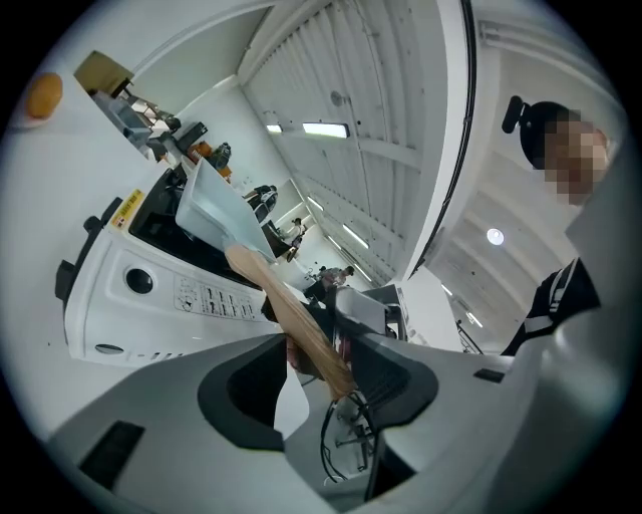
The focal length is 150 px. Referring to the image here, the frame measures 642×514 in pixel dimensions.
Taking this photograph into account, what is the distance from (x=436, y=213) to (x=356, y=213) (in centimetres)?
235.4

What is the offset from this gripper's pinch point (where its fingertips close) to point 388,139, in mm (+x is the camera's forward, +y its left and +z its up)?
(1447, -862, 1562)

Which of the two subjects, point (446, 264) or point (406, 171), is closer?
point (406, 171)

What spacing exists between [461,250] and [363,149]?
560.0 cm

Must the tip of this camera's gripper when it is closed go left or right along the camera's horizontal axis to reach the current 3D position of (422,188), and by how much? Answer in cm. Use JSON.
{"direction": "right", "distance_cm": 115.6}

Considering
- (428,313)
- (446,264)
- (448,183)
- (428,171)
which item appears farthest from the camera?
(446,264)

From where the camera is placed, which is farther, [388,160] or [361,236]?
[361,236]

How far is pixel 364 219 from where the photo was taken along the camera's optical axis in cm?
389.6

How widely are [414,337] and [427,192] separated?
4267 mm

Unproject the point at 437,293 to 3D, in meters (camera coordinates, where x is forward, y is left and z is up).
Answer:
(4.491, -4.132, -1.316)

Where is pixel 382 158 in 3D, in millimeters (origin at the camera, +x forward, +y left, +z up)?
(1928, -919, 1465)

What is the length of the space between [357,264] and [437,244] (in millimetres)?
3515

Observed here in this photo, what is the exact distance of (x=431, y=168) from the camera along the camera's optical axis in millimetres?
1174

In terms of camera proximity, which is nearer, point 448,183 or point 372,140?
point 448,183

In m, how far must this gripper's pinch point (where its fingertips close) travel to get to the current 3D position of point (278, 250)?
4.68

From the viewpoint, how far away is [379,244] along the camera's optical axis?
4200 millimetres

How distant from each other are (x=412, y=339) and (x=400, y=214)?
371.6 cm

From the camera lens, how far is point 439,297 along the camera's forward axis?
439.6 cm

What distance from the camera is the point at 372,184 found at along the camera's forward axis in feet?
8.56

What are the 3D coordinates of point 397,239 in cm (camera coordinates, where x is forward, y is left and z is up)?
(313.5, -170.5, 37.9)

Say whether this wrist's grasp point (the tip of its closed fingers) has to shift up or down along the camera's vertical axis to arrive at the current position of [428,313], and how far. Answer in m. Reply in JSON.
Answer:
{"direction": "down", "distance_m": 1.815}

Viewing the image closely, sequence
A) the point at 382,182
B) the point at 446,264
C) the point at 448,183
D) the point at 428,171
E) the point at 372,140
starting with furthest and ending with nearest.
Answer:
1. the point at 446,264
2. the point at 382,182
3. the point at 372,140
4. the point at 448,183
5. the point at 428,171

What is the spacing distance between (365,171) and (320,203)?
325.0 cm

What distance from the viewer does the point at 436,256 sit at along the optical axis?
585.4 cm

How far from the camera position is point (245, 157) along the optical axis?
4.53 metres

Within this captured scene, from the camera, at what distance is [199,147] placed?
128.86 inches

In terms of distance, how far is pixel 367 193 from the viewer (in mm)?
2918
